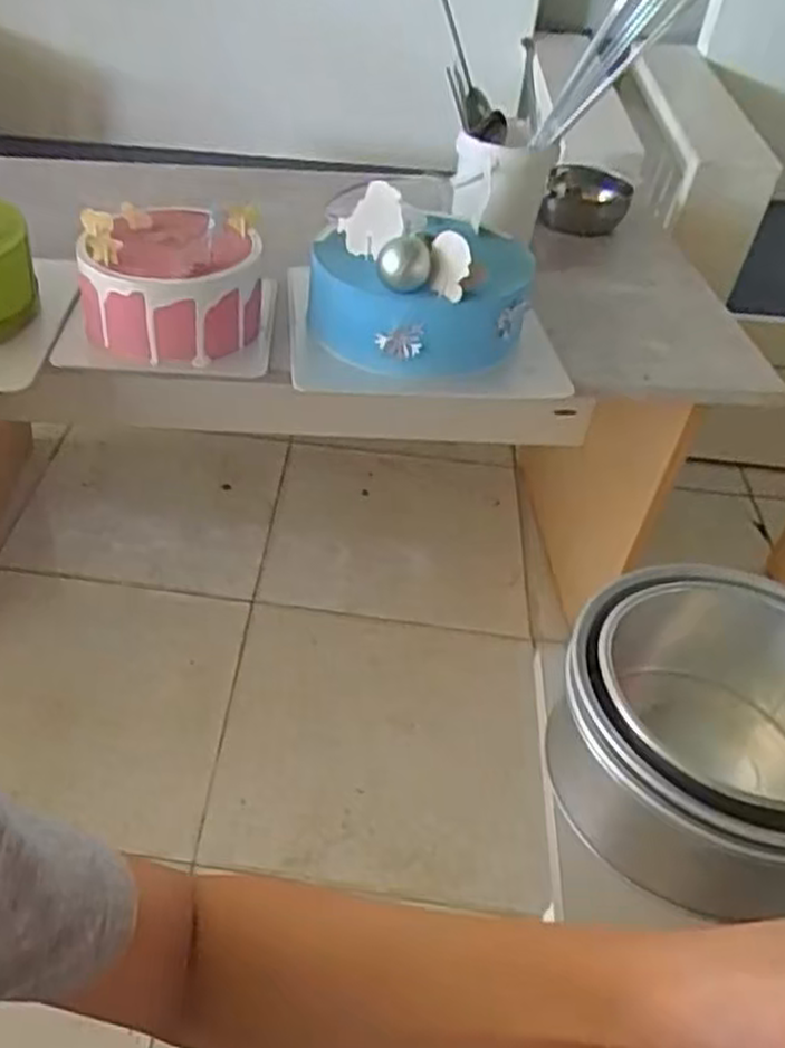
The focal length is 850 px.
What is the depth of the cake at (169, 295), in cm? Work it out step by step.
Edges: (79, 282), (264, 282)
Real span ≈ 17.9 cm
Span in the image = 264 - 79 = 185 px
Distance from the camera = focal length * real span / span in the image = 850 * 17.9 / 185 = 82.2 cm
